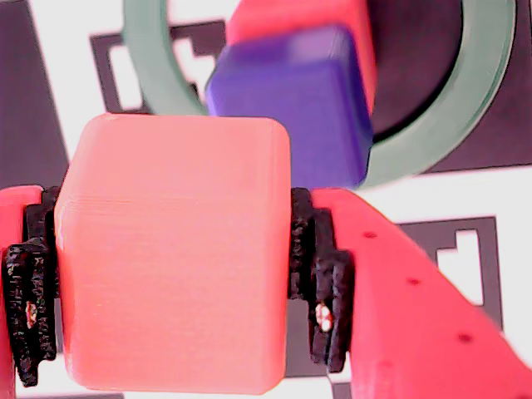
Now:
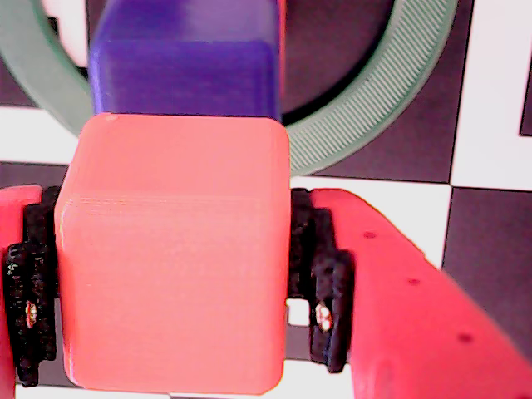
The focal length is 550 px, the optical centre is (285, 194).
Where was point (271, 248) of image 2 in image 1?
moved
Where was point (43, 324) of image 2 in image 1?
on the gripper
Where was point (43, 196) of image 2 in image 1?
on the gripper
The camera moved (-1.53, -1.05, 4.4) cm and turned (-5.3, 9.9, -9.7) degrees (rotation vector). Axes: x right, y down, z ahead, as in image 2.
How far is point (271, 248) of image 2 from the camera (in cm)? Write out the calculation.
Match in image 1: it moved, so can't triangulate
Estimated depth ≈ 10.7 cm
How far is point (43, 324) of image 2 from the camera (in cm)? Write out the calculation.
Match in image 1: it moves with the camera, so can't triangulate
Estimated depth ≈ 11.0 cm
